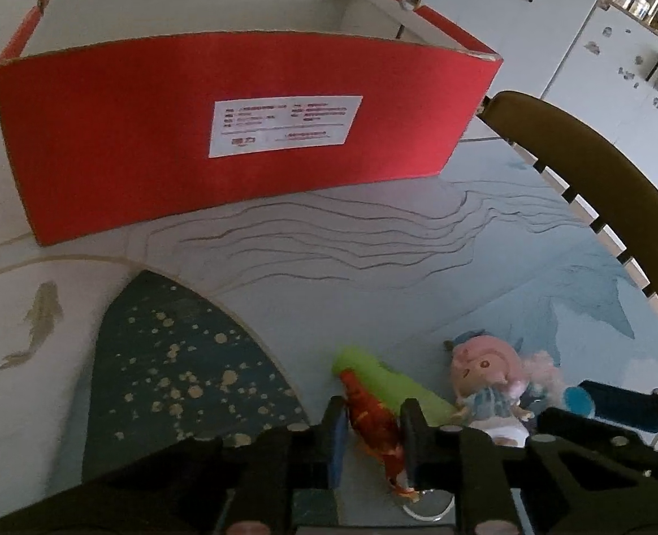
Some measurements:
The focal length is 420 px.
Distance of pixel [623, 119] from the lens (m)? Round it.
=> From where the picture was taken, pixel [623, 119] is about 1.38 metres away.
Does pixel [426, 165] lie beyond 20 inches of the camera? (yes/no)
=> no
